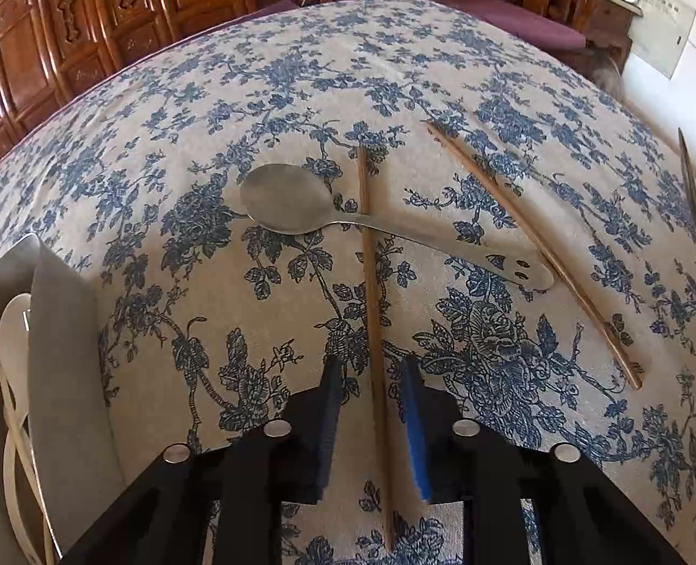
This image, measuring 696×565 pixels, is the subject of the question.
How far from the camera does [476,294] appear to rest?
145 millimetres

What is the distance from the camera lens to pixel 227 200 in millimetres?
188

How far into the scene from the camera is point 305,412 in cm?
8.5

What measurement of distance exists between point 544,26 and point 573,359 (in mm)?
1070

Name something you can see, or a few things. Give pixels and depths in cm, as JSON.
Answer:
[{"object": "wooden chopstick", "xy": [373, 303], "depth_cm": 14.6}]

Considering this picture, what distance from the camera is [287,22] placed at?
1.252ft

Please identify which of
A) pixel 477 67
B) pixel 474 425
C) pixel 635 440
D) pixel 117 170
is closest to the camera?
pixel 474 425

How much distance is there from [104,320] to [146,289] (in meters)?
0.034

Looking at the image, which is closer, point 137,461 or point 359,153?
point 137,461

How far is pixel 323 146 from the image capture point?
8.07 inches

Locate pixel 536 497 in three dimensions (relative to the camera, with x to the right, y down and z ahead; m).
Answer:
(0.045, 0.053, 0.059)

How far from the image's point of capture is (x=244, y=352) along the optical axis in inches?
5.48

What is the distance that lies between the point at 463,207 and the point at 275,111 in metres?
0.166

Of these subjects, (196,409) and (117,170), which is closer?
(196,409)

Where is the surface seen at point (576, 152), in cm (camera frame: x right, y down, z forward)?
(17.0, -9.9, 19.5)

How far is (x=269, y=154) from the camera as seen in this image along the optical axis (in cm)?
20.6

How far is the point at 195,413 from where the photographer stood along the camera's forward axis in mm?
127

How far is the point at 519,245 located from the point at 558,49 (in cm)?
97.6
